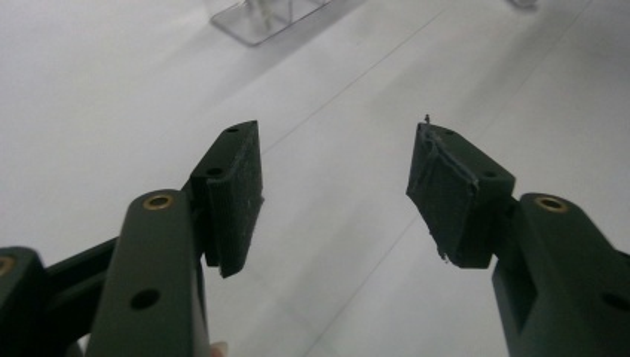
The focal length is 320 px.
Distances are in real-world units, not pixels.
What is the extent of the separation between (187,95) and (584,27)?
1.102 ft

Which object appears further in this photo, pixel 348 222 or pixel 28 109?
pixel 28 109

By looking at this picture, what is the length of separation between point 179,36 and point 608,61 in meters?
0.343

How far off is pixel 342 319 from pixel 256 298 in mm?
41

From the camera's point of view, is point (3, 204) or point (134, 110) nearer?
point (3, 204)

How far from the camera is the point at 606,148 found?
206 mm

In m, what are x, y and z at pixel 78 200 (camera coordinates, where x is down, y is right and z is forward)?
(0.012, -0.131, 0.177)

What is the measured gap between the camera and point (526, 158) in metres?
0.200

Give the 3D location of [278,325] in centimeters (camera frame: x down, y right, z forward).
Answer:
(6.6, -1.7, 14.6)

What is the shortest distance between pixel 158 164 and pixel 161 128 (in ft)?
0.093

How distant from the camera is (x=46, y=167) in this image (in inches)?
7.40

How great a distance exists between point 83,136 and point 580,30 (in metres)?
0.396

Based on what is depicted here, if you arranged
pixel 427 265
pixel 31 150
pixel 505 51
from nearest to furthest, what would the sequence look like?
pixel 427 265
pixel 31 150
pixel 505 51

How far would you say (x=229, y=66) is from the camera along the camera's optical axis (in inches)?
9.42

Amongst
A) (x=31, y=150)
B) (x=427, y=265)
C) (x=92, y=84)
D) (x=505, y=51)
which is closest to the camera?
(x=427, y=265)

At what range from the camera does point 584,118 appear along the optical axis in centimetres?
22.0

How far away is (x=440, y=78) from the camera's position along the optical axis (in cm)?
23.9

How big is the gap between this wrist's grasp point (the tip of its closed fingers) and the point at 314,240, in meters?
0.071

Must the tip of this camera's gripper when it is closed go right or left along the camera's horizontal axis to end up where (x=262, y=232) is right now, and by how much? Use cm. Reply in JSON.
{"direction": "left", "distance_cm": 3.3}

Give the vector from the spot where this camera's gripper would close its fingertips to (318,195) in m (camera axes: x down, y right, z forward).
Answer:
(0.014, -0.003, 0.075)

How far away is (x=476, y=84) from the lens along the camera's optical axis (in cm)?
23.6

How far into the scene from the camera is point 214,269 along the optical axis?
6.28 inches

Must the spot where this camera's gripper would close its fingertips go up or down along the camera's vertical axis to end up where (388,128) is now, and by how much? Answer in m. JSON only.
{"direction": "up", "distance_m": 0.028}

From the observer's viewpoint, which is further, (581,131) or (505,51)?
(505,51)

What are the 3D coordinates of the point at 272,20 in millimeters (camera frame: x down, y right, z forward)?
(-130, -35, 263)

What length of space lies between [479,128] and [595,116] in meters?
0.086

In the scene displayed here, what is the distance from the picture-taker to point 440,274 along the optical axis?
6.30 inches
